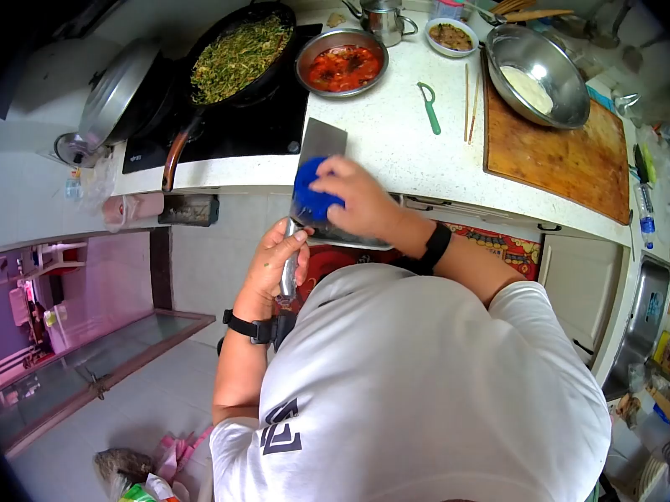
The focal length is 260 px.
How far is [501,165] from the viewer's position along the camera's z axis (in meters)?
0.46

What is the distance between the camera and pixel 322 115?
0.55 metres

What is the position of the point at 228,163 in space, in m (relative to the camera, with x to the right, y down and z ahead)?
(-0.283, -0.233, 0.614)

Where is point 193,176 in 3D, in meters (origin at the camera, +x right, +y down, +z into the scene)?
(-0.413, -0.224, 0.650)

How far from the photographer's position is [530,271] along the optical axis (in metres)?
1.14

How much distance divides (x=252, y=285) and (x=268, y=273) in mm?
31

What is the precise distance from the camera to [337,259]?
1247mm

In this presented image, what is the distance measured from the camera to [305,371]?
0.23 meters

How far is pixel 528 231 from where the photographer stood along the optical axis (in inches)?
43.87

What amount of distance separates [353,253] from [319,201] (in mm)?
920

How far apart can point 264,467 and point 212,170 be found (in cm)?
68.2

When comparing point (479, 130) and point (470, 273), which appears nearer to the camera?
point (470, 273)

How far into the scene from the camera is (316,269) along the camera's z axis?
4.168ft

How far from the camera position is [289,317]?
0.40 meters

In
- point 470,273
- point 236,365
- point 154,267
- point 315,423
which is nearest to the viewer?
point 315,423

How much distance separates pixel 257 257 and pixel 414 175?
38.0 centimetres

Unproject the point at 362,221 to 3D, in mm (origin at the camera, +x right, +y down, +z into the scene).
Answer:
(36, -38, 333)

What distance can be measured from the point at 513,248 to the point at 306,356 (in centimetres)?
136.6

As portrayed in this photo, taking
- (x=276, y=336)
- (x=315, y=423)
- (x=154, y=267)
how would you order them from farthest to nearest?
(x=154, y=267)
(x=276, y=336)
(x=315, y=423)

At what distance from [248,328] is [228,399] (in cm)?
11.7

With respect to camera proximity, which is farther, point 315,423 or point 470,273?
point 470,273

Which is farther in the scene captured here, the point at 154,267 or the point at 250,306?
the point at 154,267

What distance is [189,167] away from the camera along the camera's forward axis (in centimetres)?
65.2
